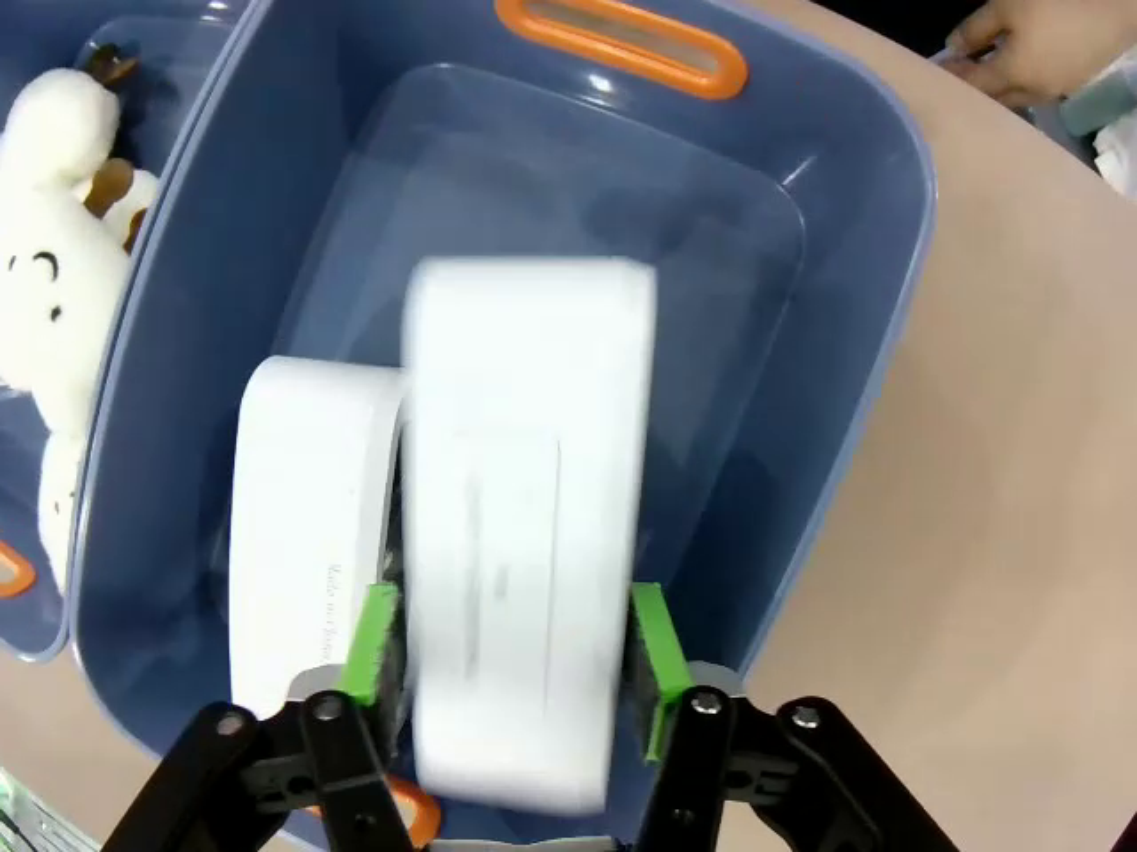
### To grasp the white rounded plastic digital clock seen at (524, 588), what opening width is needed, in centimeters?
To fit around the white rounded plastic digital clock seen at (524, 588), the fingers should spread 5.8 cm.

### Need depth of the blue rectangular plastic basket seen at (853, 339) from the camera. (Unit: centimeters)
The range from the camera to the blue rectangular plastic basket seen at (853, 339) is 15.5 cm.

